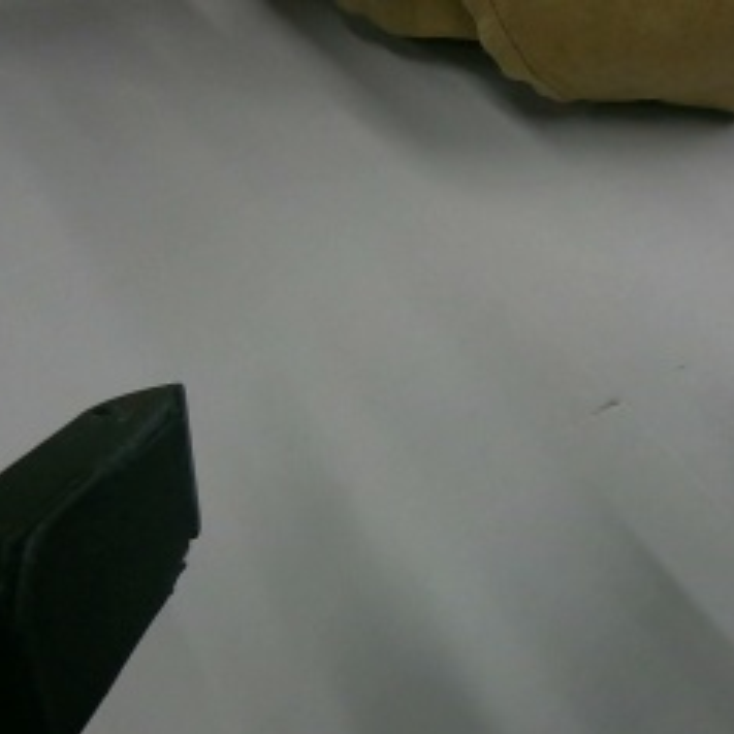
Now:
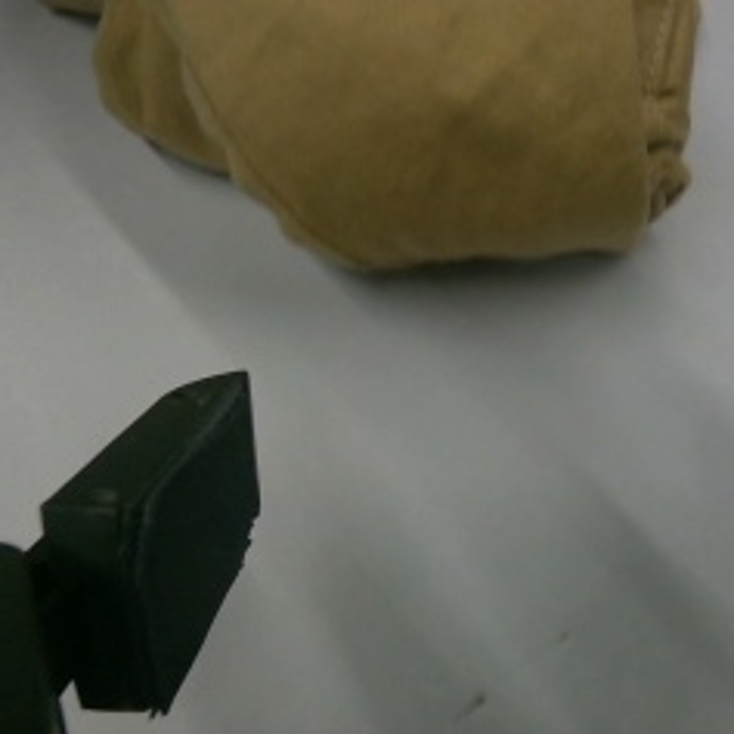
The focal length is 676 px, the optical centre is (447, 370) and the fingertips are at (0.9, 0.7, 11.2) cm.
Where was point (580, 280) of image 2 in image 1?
[695, 143]
